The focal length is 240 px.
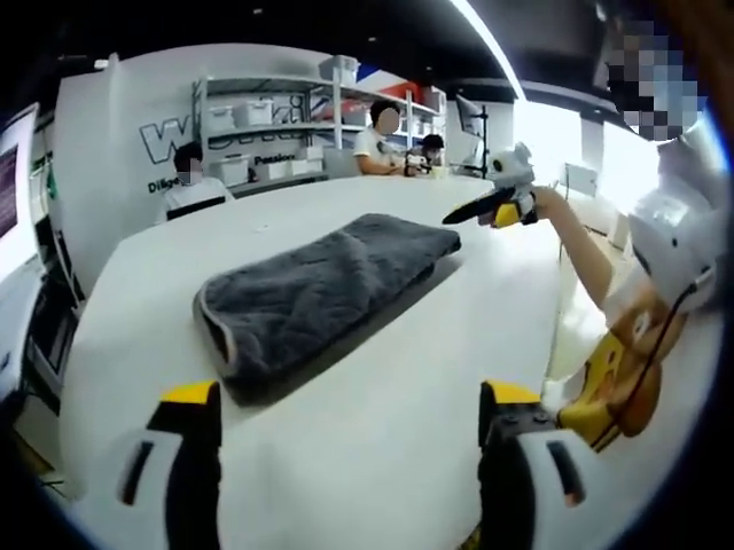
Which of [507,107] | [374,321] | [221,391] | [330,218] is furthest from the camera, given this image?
[507,107]

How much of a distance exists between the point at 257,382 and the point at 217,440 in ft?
0.294

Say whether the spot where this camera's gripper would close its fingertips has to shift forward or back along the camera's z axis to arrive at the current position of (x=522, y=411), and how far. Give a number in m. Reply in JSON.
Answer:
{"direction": "back", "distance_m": 0.056}

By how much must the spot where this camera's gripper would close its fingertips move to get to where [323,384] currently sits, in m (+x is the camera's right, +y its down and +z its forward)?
(-0.028, 0.036, 0.052)

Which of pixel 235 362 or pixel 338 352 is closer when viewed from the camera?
pixel 235 362

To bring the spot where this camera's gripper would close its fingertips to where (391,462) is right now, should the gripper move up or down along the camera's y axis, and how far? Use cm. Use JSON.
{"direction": "down", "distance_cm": 6.8}

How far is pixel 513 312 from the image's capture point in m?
0.246

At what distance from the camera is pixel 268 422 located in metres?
0.142

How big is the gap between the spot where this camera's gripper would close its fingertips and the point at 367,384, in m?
0.063

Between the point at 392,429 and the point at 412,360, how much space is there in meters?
0.069

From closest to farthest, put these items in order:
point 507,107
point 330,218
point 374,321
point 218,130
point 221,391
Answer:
point 221,391
point 374,321
point 330,218
point 218,130
point 507,107

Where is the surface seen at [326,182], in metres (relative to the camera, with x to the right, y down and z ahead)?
(-0.201, -0.511, 1.256)

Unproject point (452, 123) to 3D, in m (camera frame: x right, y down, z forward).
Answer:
(2.064, -3.505, 4.475)

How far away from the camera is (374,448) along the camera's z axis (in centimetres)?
12.8

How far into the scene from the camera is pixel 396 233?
0.375 meters

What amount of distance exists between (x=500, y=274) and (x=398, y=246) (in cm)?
16.8

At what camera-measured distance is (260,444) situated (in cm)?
12.5

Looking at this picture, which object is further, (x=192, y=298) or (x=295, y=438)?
(x=192, y=298)

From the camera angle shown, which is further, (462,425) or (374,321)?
(374,321)

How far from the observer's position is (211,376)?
172 mm

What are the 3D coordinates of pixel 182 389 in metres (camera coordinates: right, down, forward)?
(-0.084, 0.053, 0.080)

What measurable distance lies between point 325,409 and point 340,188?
1.011 metres

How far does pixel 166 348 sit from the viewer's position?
0.629 feet

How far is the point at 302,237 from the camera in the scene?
0.470 meters

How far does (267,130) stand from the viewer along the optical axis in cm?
189.3

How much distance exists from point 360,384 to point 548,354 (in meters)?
0.191

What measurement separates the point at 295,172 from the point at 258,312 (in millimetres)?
2405
